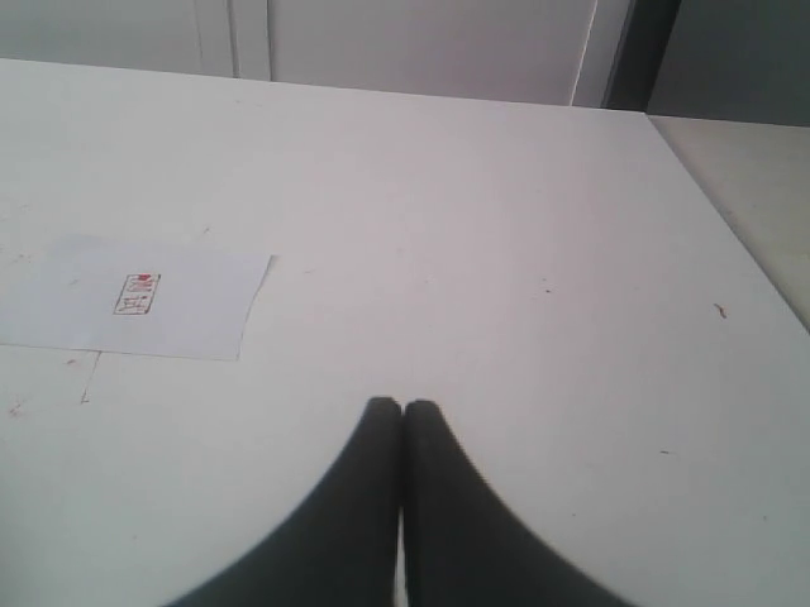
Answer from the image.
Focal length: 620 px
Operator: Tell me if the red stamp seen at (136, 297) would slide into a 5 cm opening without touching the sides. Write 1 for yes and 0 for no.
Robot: 1
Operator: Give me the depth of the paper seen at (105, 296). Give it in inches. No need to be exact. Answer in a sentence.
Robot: The paper seen at (105, 296) sits 15 in from the camera.
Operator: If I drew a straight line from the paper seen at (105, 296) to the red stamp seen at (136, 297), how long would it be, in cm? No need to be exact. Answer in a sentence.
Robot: distance from the paper seen at (105, 296) to the red stamp seen at (136, 297) is roughly 2 cm
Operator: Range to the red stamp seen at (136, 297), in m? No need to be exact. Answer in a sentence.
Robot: In camera coordinates, the red stamp seen at (136, 297) has a depth of 0.38 m.
